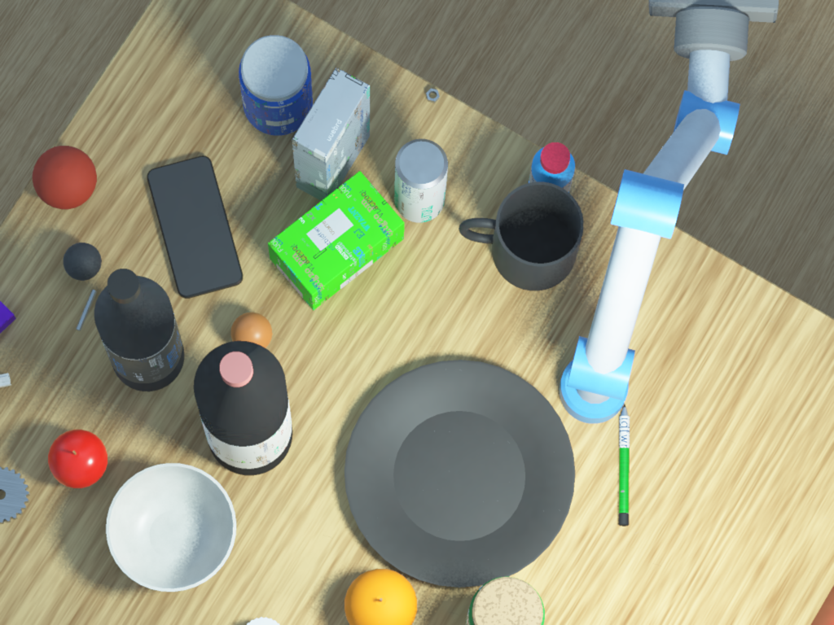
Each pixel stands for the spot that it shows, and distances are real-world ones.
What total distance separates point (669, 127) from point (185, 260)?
37.08 inches

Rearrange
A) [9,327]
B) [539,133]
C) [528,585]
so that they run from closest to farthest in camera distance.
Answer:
1. [528,585]
2. [9,327]
3. [539,133]

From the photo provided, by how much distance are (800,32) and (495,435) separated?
3.373ft

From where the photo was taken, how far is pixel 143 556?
2853 mm

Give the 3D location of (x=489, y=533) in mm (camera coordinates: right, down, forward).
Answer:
(74, 226, 2869)

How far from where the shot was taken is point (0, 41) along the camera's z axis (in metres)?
3.668

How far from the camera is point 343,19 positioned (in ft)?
12.083

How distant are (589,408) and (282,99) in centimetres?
44.4

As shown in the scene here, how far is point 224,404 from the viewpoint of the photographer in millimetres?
2633

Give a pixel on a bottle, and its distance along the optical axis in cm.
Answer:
(553, 166), 285.4 cm

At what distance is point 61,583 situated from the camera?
2.854m

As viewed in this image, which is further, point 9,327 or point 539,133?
point 539,133

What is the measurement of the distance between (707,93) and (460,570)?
0.542 metres

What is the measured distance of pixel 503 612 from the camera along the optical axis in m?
2.718

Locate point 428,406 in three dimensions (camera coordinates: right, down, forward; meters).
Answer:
(0.012, 0.097, 2.896)

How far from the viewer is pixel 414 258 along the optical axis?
294.1cm

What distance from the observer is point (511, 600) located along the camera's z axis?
2721 mm
